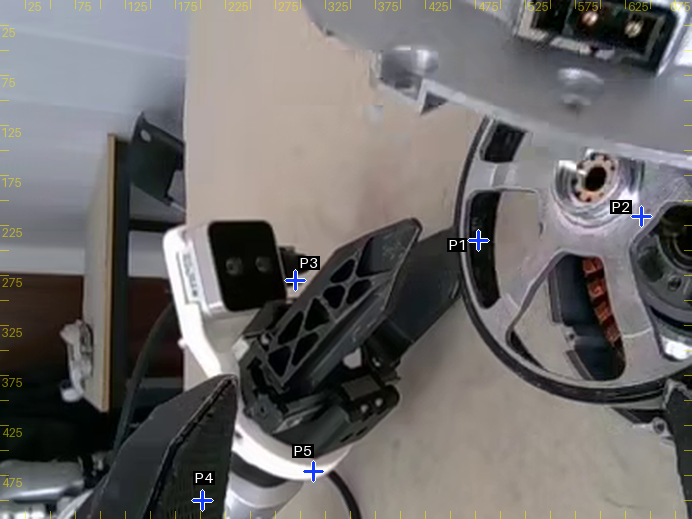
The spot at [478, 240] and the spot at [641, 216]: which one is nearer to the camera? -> The spot at [641, 216].
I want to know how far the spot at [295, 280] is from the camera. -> 316 millimeters.
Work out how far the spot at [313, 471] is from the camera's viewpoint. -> 248 millimeters.
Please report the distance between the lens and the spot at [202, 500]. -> 85 millimeters.
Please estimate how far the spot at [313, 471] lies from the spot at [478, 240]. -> 135 millimeters.
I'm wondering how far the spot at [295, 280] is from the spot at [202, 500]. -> 232 millimeters.
